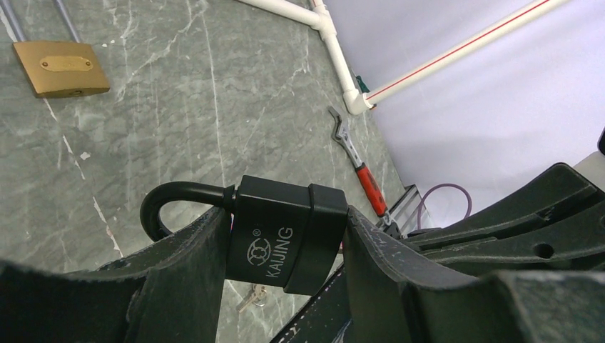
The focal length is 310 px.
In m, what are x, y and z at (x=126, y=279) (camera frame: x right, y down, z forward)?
(-0.033, 0.020, 0.058)

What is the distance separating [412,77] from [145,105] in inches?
17.07

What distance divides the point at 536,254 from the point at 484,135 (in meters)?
0.578

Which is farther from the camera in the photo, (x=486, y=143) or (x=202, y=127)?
(x=486, y=143)

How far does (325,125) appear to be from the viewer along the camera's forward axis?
1.845ft

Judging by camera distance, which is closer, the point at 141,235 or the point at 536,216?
the point at 536,216

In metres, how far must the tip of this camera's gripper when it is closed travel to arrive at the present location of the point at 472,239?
0.106

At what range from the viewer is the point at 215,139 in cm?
37.4

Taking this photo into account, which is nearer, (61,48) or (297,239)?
(297,239)

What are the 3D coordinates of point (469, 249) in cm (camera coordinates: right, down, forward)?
(9.0, 4.0, 16.3)

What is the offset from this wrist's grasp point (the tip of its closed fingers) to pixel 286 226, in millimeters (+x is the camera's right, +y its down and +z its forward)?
(0, 5, -19)

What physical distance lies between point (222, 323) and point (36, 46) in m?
0.299

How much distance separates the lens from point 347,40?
765 millimetres

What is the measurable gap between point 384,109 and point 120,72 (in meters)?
0.596

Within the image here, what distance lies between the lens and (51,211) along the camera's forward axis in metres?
0.240

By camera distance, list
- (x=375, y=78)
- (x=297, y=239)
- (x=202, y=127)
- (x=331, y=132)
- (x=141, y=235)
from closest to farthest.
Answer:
(x=297, y=239)
(x=141, y=235)
(x=202, y=127)
(x=331, y=132)
(x=375, y=78)

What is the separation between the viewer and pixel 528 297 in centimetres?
3.3

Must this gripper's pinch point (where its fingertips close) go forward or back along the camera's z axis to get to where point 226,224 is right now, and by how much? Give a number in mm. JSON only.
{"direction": "back", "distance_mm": 20}

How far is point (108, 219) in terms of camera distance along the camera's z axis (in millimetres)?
266

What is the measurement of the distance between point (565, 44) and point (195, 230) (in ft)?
2.311

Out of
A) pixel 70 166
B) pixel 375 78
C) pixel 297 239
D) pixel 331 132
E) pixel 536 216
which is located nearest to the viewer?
pixel 297 239

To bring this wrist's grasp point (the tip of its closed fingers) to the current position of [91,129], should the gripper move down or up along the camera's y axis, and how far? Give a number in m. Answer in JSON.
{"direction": "up", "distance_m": 0.057}

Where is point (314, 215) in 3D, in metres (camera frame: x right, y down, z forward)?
(0.005, 0.017, 0.129)

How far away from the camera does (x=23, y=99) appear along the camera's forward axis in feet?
0.814

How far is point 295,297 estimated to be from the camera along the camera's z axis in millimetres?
392

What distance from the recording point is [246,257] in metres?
0.137

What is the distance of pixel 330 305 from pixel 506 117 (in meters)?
0.514
